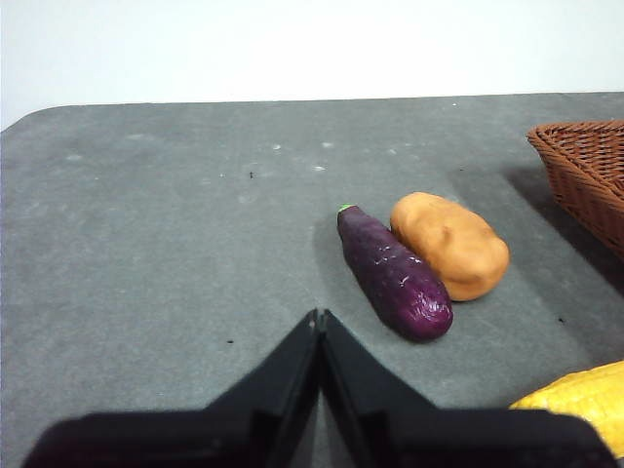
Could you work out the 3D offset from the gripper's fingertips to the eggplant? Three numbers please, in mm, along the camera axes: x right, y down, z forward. (54, 11, 136)
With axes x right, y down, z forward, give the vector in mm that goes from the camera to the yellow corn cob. (126, 75, 207)
